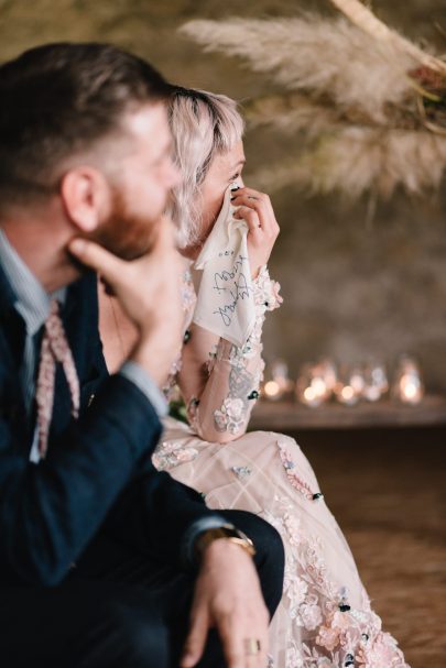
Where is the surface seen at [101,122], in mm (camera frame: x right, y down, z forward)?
(-166, -290, 1378)

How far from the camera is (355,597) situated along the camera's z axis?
7.42ft

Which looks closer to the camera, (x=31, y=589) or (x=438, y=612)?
(x=31, y=589)

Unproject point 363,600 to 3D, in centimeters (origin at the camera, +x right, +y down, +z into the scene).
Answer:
(32, 61, 230)

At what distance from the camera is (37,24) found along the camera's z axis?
21.1 feet

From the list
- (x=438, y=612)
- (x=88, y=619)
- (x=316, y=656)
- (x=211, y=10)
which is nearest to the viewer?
(x=88, y=619)

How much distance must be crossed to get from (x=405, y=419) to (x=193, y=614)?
202 inches

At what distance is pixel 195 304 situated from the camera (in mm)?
2566

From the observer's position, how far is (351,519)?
456cm

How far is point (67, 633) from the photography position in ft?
4.15

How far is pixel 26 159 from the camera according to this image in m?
1.37

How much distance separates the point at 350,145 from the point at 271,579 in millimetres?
5200

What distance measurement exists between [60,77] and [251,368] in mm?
1198

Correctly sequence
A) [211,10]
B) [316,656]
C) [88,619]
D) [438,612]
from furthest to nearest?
[211,10]
[438,612]
[316,656]
[88,619]

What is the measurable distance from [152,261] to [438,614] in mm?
2127

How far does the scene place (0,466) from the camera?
4.23 feet

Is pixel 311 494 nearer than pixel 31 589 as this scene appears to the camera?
No

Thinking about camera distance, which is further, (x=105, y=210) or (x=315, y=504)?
(x=315, y=504)

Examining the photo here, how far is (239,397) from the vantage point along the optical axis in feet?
7.90

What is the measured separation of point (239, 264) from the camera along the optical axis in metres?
2.47

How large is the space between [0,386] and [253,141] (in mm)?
6017

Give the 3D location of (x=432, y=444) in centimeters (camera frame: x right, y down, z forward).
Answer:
(145, 76, 696)

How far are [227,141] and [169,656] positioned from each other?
4.95 feet
